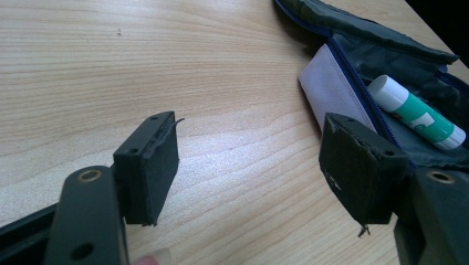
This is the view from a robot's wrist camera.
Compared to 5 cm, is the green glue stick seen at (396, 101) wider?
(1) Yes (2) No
2
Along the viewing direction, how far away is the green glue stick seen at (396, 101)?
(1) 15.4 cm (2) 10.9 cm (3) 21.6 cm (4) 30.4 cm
3
